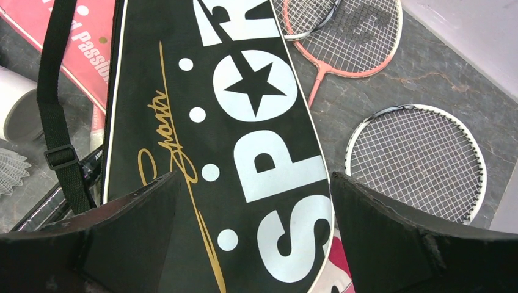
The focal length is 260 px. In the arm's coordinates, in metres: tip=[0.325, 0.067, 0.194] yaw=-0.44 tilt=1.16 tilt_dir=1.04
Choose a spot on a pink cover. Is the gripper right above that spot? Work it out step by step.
Pink cover: pixel (25, 13)
Spot straight below the gripper: (229, 195)
Error right in the picture ≈ -0.227 m
Error up in the picture ≈ 0.191 m
Picture right, in the arm's axes = (cos(yaw), sin(yaw)) = (cos(-0.44), sin(-0.44)) = (0.905, -0.426)
Picture up, in the arm's axes = (-sin(yaw), cos(yaw)) = (0.426, 0.905)
Move = error right · picture right + error up · picture up = -0.227 · (0.905, -0.426) + 0.191 · (0.426, 0.905) = (-0.124, 0.270) m
Goal = tip + move = (0.325, 0.067) + (-0.124, 0.270) = (0.201, 0.337) m
Length of the move = √((-0.124)² + 0.270²) = 0.297 m
Lined up (within 0.02 m)? 0.297 ≥ 0.02, so no
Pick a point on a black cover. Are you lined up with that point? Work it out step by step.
Black cover: pixel (254, 137)
Spot straight below the gripper: (229, 195)
Error right in the picture ≈ 0.027 m
Error up in the picture ≈ 0.067 m
Picture right, in the arm's axes = (cos(yaw), sin(yaw)) = (cos(-0.44), sin(-0.44)) = (0.905, -0.426)
Picture up, in the arm's axes = (-sin(yaw), cos(yaw)) = (0.426, 0.905)
Move = error right · picture right + error up · picture up = 0.027 · (0.905, -0.426) + 0.067 · (0.426, 0.905) = (0.053, 0.049) m
Goal = tip + move = (0.325, 0.067) + (0.053, 0.049) = (0.378, 0.116) m
Length of the move = √(0.053² + 0.049²) = 0.072 m
Lined up (within 0.02 m)? 0.072 ≥ 0.02, so no
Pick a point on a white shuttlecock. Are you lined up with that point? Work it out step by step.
White shuttlecock: pixel (13, 164)
Spot straight below the gripper: (229, 195)
Error right in the picture ≈ -0.232 m
Error up in the picture ≈ 0.032 m
Picture right, in the arm's axes = (cos(yaw), sin(yaw)) = (cos(-0.44), sin(-0.44)) = (0.905, -0.426)
Picture up, in the arm's axes = (-sin(yaw), cos(yaw)) = (0.426, 0.905)
Move = error right · picture right + error up · picture up = -0.232 · (0.905, -0.426) + 0.032 · (0.426, 0.905) = (-0.196, 0.128) m
Goal = tip + move = (0.325, 0.067) + (-0.196, 0.128) = (0.129, 0.195) m
Length of the move = √((-0.196)² + 0.128²) = 0.234 m
Lined up (within 0.02 m)? 0.234 ≥ 0.02, so no
